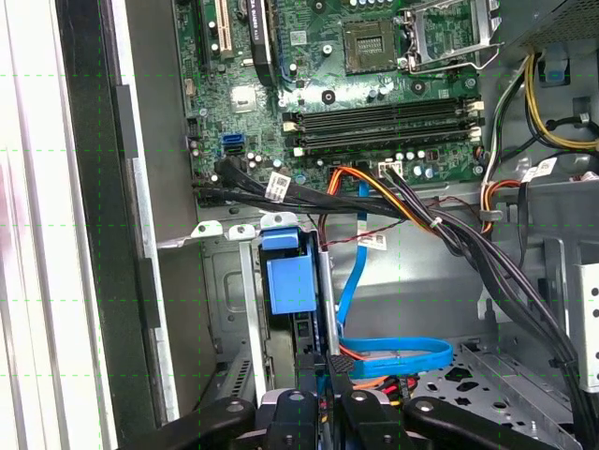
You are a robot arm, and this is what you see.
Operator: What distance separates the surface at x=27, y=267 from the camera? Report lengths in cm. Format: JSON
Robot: {"value_cm": 34.4}
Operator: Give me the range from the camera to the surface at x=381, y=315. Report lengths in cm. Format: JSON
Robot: {"value_cm": 34.0}
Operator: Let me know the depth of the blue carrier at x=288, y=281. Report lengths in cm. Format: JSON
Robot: {"value_cm": 17.8}
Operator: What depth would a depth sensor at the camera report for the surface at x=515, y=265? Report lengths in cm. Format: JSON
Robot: {"value_cm": 24.1}
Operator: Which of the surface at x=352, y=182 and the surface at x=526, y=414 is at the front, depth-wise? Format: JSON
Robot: {"value": "surface at x=526, y=414"}
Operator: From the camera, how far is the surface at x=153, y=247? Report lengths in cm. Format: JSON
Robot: {"value_cm": 16.8}
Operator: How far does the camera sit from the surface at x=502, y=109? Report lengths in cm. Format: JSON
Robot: {"value_cm": 30.5}
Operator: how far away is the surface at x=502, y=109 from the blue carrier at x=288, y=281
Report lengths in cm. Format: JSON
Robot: {"value_cm": 24.8}
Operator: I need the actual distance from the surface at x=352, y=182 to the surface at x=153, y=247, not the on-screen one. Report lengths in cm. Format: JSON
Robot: {"value_cm": 18.6}
